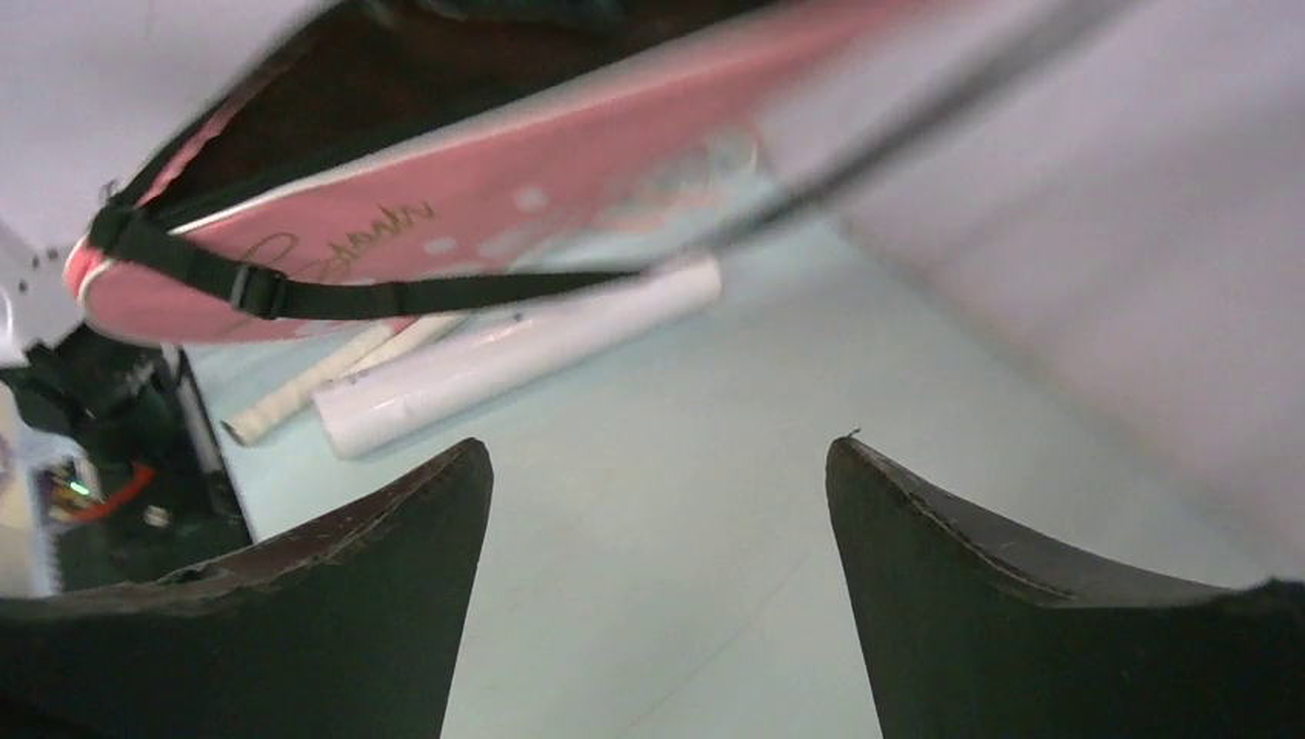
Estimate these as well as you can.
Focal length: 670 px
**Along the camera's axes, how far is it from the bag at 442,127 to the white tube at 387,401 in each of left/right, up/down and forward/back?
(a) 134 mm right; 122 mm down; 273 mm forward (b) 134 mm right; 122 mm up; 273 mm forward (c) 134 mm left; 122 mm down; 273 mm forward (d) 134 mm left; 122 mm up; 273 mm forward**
(c) 134 mm left; 122 mm down; 273 mm forward

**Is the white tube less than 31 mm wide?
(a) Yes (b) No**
(b) No

